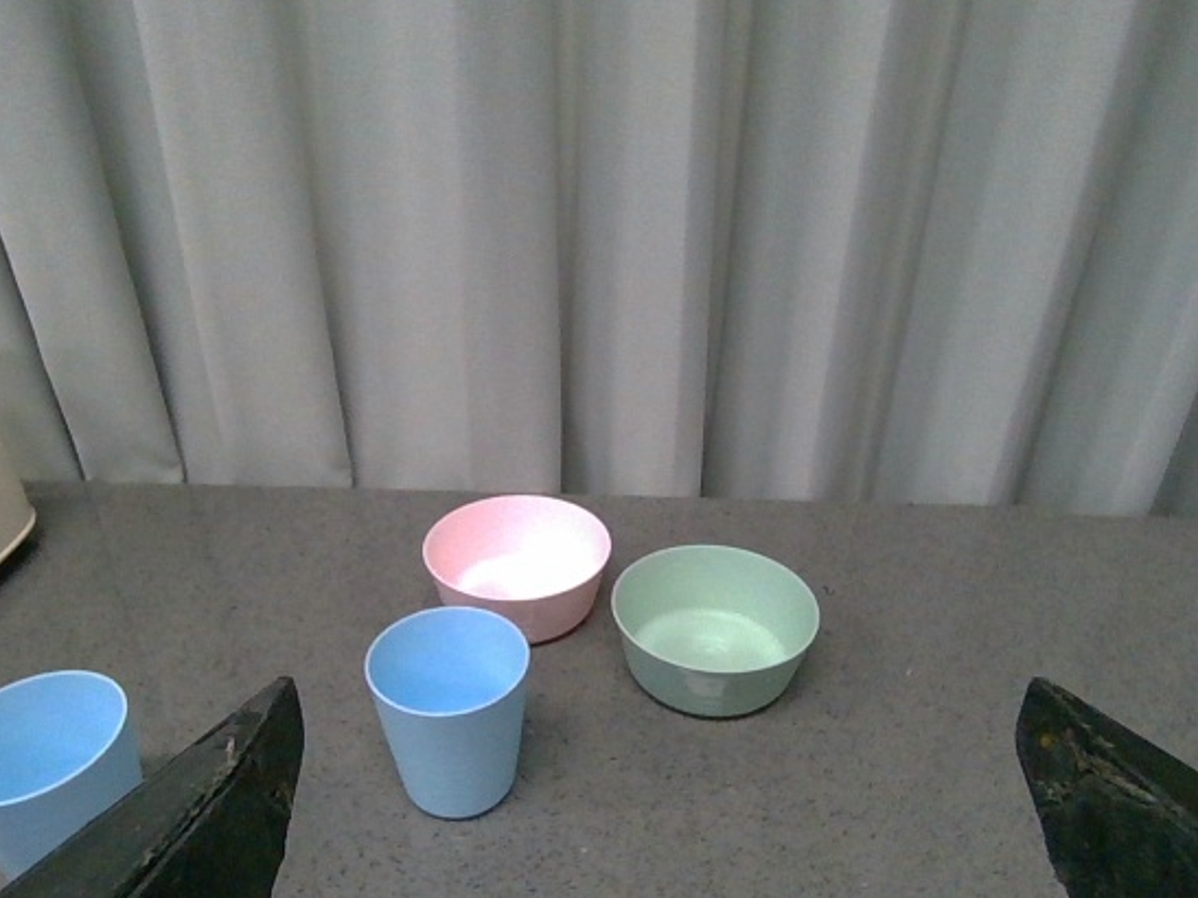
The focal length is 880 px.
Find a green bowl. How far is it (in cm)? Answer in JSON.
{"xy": [717, 620], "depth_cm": 55.2}
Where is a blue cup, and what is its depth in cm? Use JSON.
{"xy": [445, 671], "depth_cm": 45.3}
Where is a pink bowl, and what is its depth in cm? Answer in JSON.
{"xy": [522, 559], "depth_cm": 60.9}
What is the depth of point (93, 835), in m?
0.073
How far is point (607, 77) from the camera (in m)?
0.569
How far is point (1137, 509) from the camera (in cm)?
70.4
